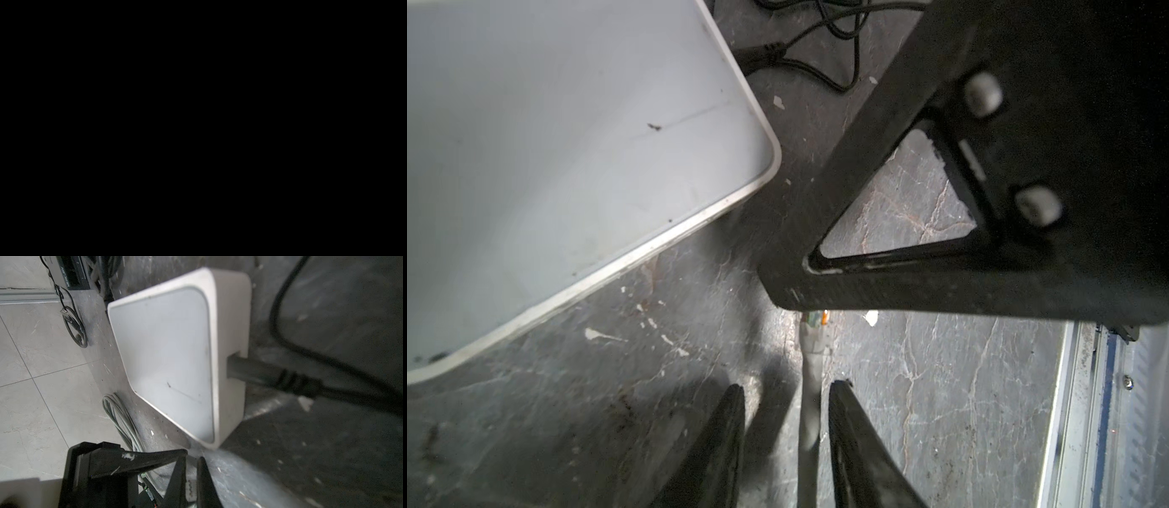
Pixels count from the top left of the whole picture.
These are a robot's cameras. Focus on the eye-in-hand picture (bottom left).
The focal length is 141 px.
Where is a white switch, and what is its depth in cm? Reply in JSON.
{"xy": [165, 360], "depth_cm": 7.0}
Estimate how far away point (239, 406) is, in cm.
6.7
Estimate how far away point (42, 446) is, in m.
0.532
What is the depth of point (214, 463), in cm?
11.5
